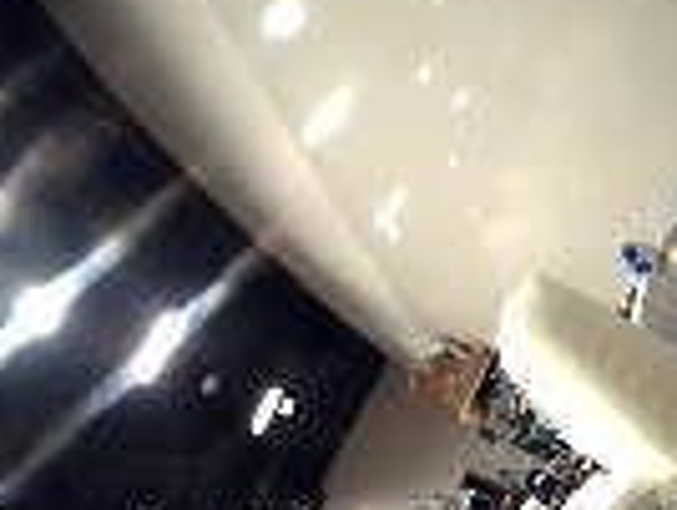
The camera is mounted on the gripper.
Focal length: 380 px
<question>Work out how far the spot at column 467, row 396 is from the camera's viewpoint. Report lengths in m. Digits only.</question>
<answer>2.41</answer>
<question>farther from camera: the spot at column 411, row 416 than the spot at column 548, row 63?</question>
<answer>yes</answer>
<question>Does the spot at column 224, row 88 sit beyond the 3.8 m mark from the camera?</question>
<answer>no</answer>
